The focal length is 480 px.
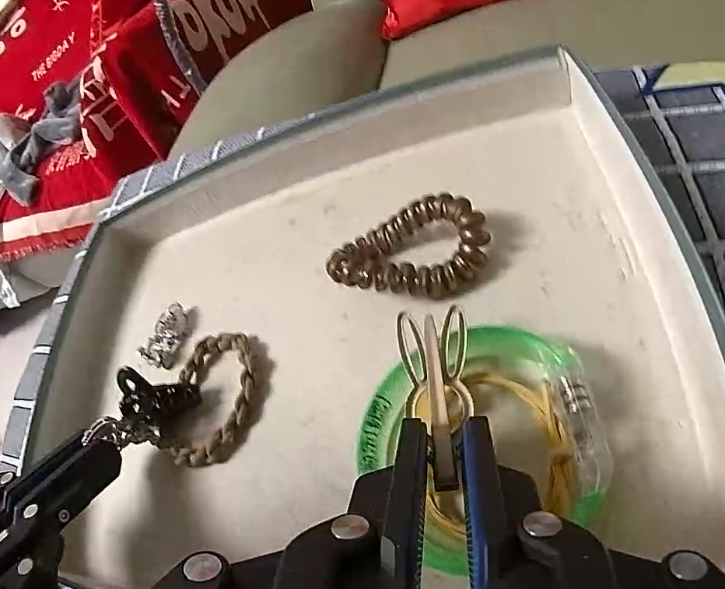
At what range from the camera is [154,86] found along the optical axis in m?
0.66

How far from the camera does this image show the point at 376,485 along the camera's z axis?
0.309ft

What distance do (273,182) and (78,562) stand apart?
0.734 ft

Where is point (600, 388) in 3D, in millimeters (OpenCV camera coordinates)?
(71, 29, 130)

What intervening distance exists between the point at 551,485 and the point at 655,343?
0.06m

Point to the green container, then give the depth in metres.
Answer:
(390, 406), 0.144 metres

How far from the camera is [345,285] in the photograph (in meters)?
0.19

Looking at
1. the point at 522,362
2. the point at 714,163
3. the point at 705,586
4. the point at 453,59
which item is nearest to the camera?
the point at 705,586

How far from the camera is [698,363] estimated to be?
10.8cm

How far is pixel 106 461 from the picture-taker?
6.51 inches

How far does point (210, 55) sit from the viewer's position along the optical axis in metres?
0.79

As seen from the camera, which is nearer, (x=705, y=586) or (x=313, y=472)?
(x=705, y=586)

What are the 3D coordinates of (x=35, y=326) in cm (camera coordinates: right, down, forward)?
(-131.1, 10.7, 157.3)

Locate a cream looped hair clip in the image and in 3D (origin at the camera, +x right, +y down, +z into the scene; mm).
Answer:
[437, 375], at (21, 23, 134)

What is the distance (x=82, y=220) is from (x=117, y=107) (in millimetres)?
357

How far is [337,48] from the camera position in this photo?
54.9 cm

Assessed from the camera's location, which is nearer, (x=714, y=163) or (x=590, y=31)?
(x=714, y=163)

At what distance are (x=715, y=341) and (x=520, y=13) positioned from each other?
503mm

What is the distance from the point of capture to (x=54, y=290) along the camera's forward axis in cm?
162.7
